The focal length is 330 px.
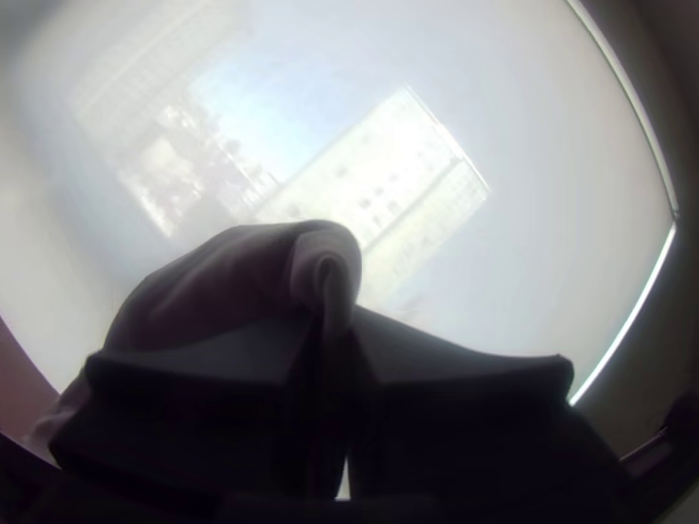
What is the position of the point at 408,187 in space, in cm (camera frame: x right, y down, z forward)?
(8.6, -10.7, 47.3)

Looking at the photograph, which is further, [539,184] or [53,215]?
[539,184]

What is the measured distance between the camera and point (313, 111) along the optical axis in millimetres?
432

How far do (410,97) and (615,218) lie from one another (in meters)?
0.542

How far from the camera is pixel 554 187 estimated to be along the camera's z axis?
0.520m

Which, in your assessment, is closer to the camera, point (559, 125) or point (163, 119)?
point (163, 119)

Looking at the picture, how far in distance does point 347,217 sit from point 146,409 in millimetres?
437

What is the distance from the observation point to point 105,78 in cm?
36.2

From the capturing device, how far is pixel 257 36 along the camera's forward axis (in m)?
0.398

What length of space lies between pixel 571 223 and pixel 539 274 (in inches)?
4.87

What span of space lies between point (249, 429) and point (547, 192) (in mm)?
623

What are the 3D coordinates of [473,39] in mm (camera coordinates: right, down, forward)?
(222, -375, 452)

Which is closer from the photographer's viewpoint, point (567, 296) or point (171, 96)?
point (171, 96)

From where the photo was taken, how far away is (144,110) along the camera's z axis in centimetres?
38.7

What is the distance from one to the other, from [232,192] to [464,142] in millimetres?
358

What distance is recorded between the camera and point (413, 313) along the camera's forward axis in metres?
0.506

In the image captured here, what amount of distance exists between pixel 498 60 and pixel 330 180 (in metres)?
0.375

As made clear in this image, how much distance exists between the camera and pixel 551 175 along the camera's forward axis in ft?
1.690

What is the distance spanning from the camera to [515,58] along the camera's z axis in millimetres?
470

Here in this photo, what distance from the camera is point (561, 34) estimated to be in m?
0.481

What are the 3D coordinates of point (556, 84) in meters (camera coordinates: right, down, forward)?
(0.416, -0.330, 0.493)
